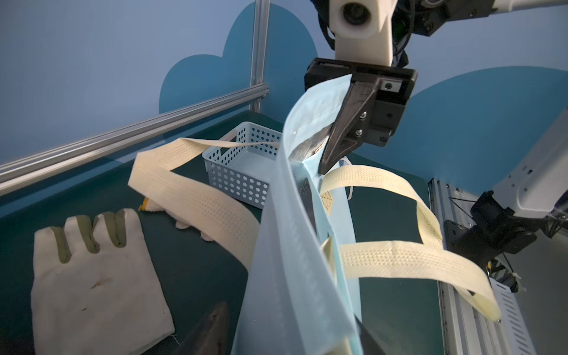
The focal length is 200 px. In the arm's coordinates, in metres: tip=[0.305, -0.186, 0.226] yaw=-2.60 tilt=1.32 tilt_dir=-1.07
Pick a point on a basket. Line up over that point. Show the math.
Basket: at (245, 182)
Going straight down, the gripper lands: below the image
Error right in the image ≈ -0.045 m
Error up in the image ≈ 0.276 m
Image right, in the arm's axes = (cos(yaw), sin(yaw)) = (cos(-2.60), sin(-2.60)) = (-0.857, -0.516)
Image up, in the arm's axes = (-sin(yaw), cos(yaw)) = (0.516, -0.857)
Move = error right × image right + error up × image up = -0.045 × (-0.857, -0.516) + 0.276 × (0.516, -0.857) = (0.181, -0.213) m
New position = tip + move = (0.305, -0.186) + (0.181, -0.213) = (0.486, -0.399) m
Distance to move = √(0.181² + (-0.213)²) = 0.280 m
Lined up to begin with (within 0.02 m)? 0.280 ≥ 0.02, so no
